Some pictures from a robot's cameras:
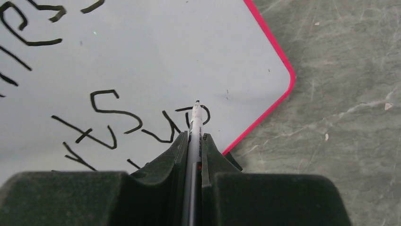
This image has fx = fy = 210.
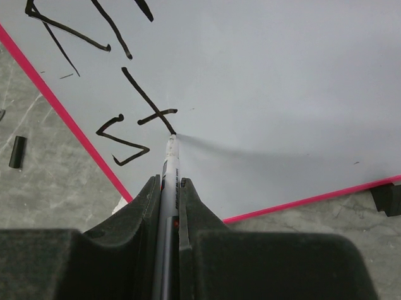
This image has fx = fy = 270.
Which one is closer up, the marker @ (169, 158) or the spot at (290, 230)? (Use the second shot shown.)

The marker @ (169, 158).

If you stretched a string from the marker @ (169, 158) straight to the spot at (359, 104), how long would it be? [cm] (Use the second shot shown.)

~13.2 centimeters.

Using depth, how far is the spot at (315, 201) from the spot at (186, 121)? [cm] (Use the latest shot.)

~16.2 centimeters.

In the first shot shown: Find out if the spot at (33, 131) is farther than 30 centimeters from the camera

No.

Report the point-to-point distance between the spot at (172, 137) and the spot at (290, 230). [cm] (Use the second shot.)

~16.0 centimeters.

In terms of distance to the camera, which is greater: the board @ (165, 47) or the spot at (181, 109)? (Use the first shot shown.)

The spot at (181, 109).

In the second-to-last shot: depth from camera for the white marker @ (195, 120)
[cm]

~15.8 centimeters.

